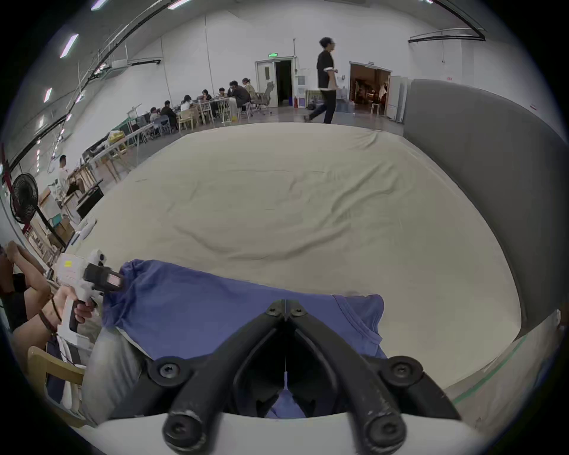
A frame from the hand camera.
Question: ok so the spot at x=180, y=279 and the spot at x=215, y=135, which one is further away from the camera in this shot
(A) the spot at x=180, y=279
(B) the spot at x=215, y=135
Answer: (B) the spot at x=215, y=135

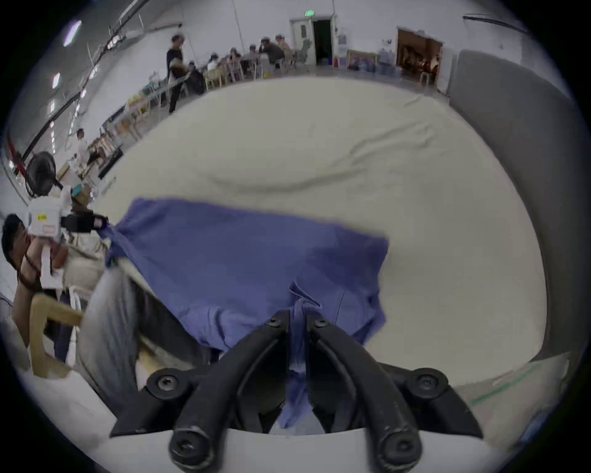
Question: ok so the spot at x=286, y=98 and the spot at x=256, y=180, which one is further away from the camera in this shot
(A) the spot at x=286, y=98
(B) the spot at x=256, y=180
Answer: (A) the spot at x=286, y=98

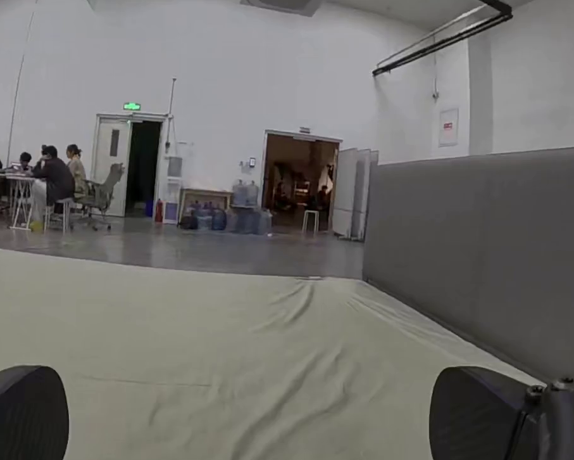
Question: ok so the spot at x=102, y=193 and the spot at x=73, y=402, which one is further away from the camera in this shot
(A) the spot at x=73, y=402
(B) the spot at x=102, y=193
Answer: (B) the spot at x=102, y=193

